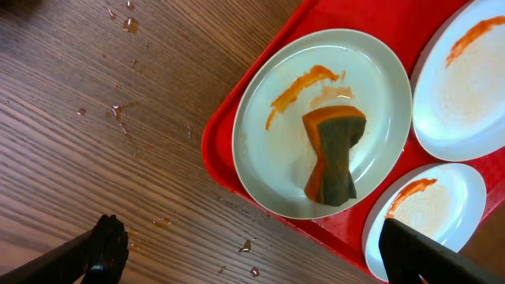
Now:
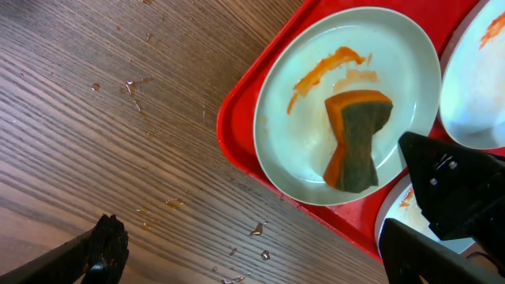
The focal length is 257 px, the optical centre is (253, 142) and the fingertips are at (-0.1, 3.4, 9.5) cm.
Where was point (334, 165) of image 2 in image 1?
[314, 179]
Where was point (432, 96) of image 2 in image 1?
[405, 111]
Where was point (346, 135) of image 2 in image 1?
[323, 150]
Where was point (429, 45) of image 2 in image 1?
[398, 64]
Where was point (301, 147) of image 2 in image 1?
[281, 163]
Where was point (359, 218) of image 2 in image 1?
[346, 232]
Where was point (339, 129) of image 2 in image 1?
[317, 144]
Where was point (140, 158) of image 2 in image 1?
[126, 179]
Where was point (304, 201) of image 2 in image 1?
[289, 216]
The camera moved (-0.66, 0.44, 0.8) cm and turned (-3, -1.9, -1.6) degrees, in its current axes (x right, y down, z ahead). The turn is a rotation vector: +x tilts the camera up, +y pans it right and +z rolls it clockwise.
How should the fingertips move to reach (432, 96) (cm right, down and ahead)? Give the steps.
Same point in image 1: (405, 111)
Lens distortion: small
Corrected for the turn = (405, 111) rotated by (3, 1.9, 1.6) degrees = (419, 101)
Parallax in x = 419 - 432 = -13 px
Pixels from centre = 419 - 253 = 166 px
Depth = (focal length * move right - pixels from centre * move ahead) / parallax = (257 * (-0.66) - 166 * 0.8) / (-13) = (-169.62 - 132.8) / (-13) = -302.42 / (-13) = 23.3 cm
Right of the camera ~ 16.5 cm
Down from the camera ~ -4.2 cm
Offset = (right, down, depth) - fingertips = (16.5, -4.2, 23.3) - (-0.1, 3.4, 9.5) = (16.6, -7.6, 13.8) cm
If I closed now, would that point be between the fingertips? no
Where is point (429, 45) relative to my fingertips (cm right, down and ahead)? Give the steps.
Same point in image 1: (398, 64)
Lens distortion: small
Corrected for the turn = (398, 64) rotated by (3, 1.9, 1.6) degrees = (415, 52)
Parallax in x = 415 - 429 = -14 px
Pixels from centre = 415 - 253 = 162 px
Depth = (focal length * move right - pixels from centre * move ahead) / parallax = (257 * (-0.66) - 162 * 0.8) / (-14) = (-169.62 - 129.6) / (-14) = -299.22 / (-14) = 21.4 cm
Right of the camera ~ 14.9 cm
Down from the camera ~ -8.2 cm
Offset = (right, down, depth) - fingertips = (14.9, -8.2, 21.4) - (-0.1, 3.4, 9.5) = (15.0, -11.6, 11.9) cm
If I closed now, would that point be between the fingertips? no
